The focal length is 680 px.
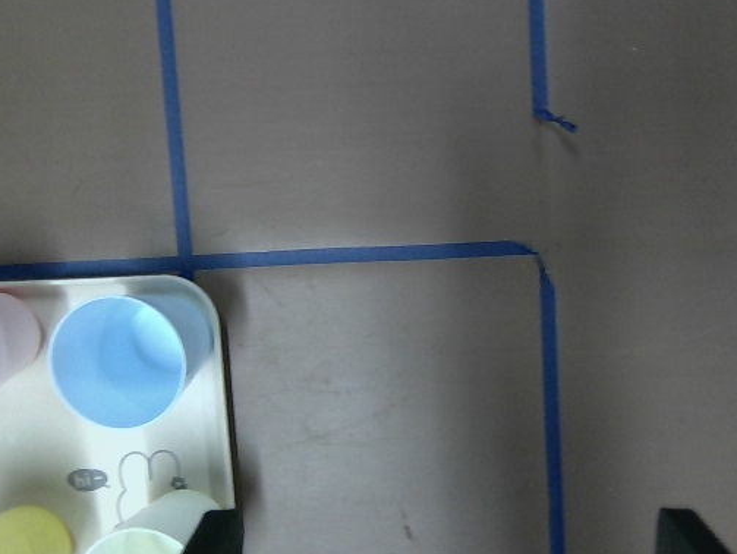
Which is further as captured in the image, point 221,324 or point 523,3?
point 221,324

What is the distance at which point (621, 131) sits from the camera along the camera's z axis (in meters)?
0.43

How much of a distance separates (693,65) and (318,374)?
0.32 meters

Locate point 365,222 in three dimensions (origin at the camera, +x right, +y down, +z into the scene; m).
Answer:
(-0.002, -0.036, 0.449)

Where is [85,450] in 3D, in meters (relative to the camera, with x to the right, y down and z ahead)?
(-0.195, 0.120, 0.479)

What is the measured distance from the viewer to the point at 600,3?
0.42 m

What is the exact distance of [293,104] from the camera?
1.460 ft

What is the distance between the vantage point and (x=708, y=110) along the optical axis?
1.399ft

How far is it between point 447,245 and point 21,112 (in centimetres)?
29.4

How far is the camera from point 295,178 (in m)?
0.45

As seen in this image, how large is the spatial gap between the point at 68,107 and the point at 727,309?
1.488 feet

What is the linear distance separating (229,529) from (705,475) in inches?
16.30

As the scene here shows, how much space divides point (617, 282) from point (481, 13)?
19.5 cm

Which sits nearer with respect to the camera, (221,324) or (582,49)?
(582,49)

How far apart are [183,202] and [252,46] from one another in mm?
112

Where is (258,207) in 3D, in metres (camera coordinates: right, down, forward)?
(-0.072, -0.046, 0.453)

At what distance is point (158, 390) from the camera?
1.437 feet

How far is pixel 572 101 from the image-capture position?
0.43m

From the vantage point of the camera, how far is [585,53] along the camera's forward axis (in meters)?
0.43

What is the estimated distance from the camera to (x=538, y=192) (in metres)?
0.44
